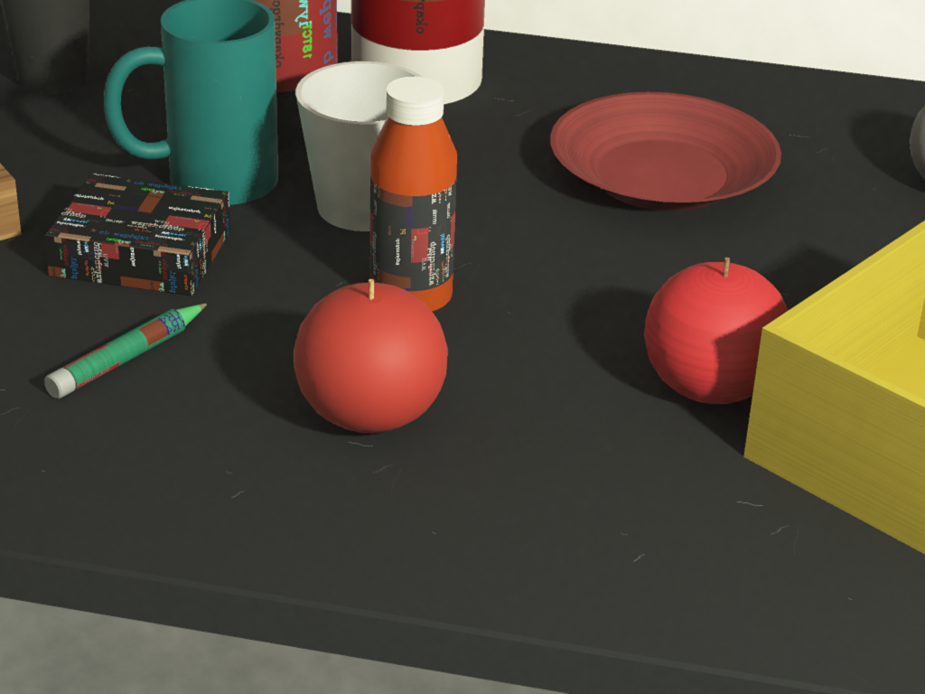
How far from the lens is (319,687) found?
1674 millimetres

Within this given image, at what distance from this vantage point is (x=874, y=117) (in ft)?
4.18

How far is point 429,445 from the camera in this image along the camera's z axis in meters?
0.96

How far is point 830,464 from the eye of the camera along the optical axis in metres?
0.92

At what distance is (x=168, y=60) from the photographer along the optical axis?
1114 millimetres

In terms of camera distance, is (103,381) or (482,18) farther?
(482,18)

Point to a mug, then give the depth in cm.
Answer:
(210, 97), 111.0 cm

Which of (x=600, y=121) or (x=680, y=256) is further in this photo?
(x=600, y=121)

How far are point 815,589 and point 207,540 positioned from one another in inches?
11.06

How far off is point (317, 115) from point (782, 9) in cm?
54.3

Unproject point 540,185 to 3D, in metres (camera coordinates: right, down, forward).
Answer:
(0.048, -0.099, 1.183)

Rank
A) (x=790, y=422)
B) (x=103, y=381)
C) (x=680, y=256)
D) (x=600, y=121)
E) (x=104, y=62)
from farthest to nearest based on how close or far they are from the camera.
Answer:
(x=104, y=62), (x=600, y=121), (x=680, y=256), (x=103, y=381), (x=790, y=422)

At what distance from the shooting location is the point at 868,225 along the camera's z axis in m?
1.16

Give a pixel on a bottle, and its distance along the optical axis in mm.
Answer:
[414, 193], 1017 mm

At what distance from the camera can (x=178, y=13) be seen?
1.13m

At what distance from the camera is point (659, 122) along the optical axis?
4.046 ft

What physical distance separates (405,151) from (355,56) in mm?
283

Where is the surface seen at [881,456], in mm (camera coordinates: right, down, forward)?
(195, 51, 900)

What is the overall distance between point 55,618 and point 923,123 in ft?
3.08
